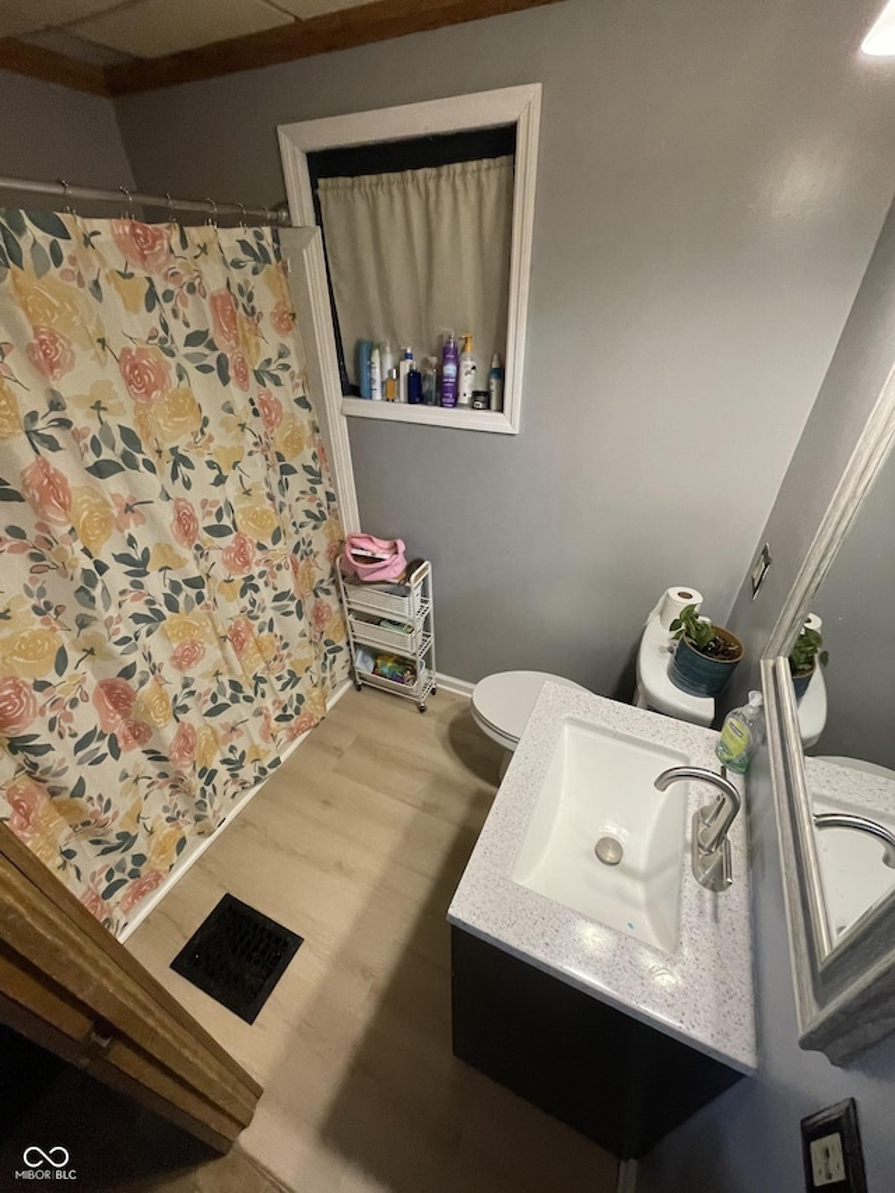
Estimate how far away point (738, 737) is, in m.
0.979
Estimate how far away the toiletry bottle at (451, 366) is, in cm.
156.1
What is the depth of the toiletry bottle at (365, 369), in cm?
171.1
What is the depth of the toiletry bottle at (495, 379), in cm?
155.3
